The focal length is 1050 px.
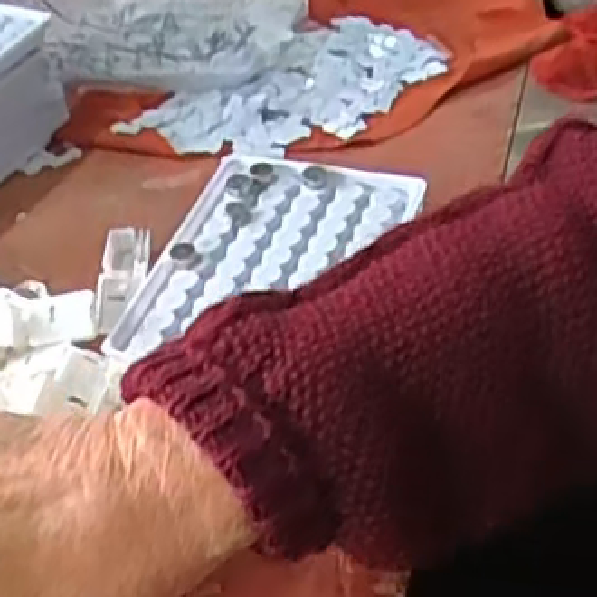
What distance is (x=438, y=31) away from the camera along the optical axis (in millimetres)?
571

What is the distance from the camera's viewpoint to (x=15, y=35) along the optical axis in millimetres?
503

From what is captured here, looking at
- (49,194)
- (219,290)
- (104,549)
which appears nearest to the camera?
(104,549)

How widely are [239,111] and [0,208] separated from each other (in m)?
0.130

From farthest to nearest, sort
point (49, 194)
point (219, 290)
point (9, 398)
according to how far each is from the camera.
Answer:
point (49, 194), point (219, 290), point (9, 398)

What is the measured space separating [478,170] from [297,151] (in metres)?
0.088

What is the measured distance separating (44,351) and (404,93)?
0.805 feet

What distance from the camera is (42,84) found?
0.522 m

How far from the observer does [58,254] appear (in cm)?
48.0

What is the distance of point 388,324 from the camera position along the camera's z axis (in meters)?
0.299

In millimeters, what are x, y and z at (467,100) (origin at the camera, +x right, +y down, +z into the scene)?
(85, -100, 527)

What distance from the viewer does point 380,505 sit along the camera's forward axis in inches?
11.38

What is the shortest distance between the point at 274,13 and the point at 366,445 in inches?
12.66

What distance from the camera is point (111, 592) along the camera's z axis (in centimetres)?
27.0

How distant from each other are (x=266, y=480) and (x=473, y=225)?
0.106 metres

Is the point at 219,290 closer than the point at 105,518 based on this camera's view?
No

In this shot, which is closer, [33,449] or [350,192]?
[33,449]

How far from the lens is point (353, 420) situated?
28.4cm

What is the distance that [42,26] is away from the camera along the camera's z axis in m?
0.505

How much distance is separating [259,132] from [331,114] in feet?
0.125

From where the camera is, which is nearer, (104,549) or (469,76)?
(104,549)

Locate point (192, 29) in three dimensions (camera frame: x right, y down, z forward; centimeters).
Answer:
(-5.8, -14.8, 56.8)

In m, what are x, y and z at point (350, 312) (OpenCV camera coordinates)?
(0.015, 0.004, 0.304)
